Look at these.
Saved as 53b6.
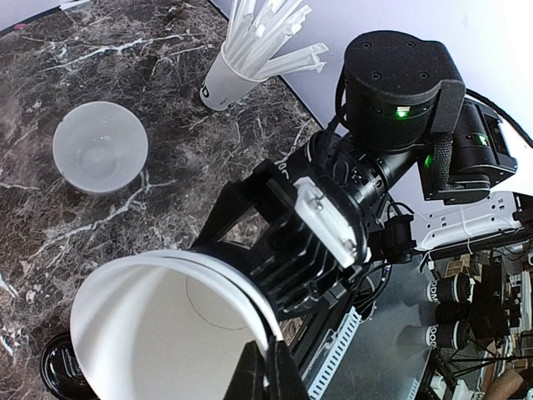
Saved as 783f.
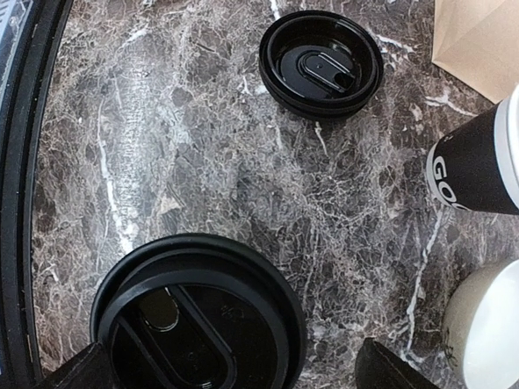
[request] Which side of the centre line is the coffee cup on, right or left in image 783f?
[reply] Right
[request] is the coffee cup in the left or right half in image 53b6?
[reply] Left
